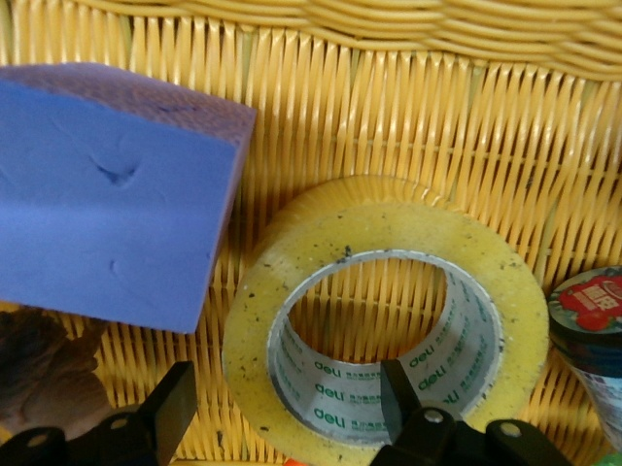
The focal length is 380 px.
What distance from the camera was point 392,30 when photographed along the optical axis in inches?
4.90

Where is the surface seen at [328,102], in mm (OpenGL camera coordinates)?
(6, 50, -141)

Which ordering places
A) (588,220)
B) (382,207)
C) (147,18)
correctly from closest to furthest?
(382,207) → (147,18) → (588,220)

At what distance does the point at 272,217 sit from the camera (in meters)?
0.155

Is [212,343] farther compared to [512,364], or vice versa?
[212,343]

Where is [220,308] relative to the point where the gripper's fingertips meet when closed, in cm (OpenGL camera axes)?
(-3.2, 2.6, -1.0)

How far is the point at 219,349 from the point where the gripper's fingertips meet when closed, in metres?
0.039

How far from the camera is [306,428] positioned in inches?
5.57

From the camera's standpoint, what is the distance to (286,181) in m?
0.153

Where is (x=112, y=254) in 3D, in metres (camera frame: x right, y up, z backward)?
(-0.052, -0.005, -0.097)

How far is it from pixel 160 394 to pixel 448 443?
0.091 metres

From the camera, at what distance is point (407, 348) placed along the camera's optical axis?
0.182 metres

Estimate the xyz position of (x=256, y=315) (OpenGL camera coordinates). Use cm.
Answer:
(-1.8, -2.6, -12.1)

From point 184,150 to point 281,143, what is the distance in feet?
0.213

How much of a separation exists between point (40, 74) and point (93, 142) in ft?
0.084

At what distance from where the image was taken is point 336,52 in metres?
0.136

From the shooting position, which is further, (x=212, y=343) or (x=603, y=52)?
(x=212, y=343)

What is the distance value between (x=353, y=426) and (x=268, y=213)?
3.71 inches

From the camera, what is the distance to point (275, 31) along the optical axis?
5.17 inches

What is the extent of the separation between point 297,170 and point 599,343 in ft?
0.437

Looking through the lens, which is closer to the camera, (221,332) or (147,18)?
(147,18)

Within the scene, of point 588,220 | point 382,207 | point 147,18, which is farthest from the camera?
point 588,220

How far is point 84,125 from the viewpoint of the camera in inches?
3.37

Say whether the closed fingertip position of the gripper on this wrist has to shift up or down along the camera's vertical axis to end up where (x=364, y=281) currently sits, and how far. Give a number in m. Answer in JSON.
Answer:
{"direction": "up", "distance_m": 0.039}

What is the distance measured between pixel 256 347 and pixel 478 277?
7.6cm

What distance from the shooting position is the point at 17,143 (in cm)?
8.6

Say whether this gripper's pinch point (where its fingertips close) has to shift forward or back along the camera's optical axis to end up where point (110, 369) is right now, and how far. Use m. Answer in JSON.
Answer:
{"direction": "forward", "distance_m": 0.019}
